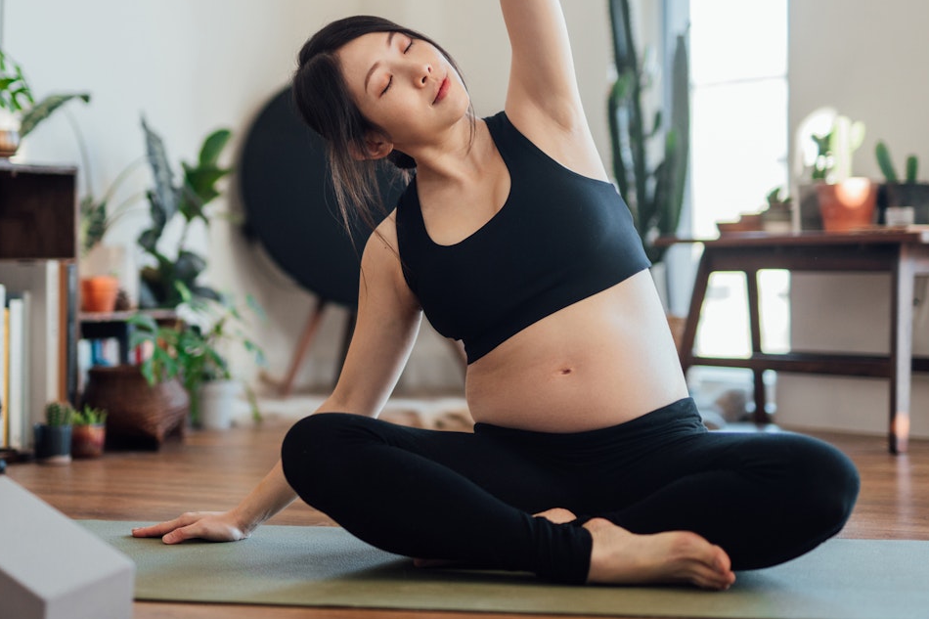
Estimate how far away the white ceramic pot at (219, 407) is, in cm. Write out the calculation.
Edges: (220, 379), (219, 430)
Real span ~ 13.9 cm
Span in the image = sqrt((220 - 219)**2 + (430 - 379)**2) = 51 px
Focal length ~ 1310 px
Depth = focal length * real span / span in the image = 1310 * 13.9 / 51 = 357.0 cm
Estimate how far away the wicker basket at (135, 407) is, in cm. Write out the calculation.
Edges: (82, 400), (188, 400)
Real span ~ 25.8 cm
Span in the image = 188 - 82 = 106 px
Depth = focal length * real span / span in the image = 1310 * 25.8 / 106 = 318.8 cm
